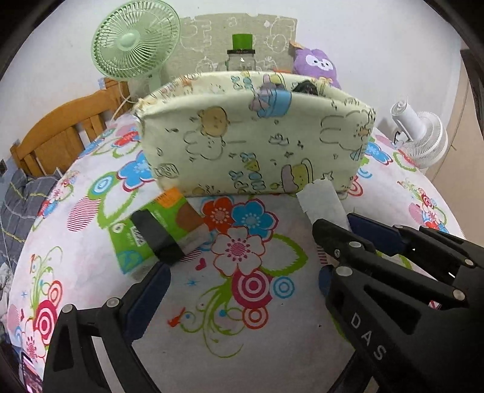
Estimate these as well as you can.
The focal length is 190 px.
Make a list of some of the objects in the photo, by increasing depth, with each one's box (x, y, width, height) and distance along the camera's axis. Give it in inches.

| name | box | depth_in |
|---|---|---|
| cartoon fabric storage basket | [135, 71, 240, 125] | 5.0 |
| glass jar | [217, 49, 39, 22] | 13.7 |
| purple plush toy | [293, 43, 48, 46] | 15.0 |

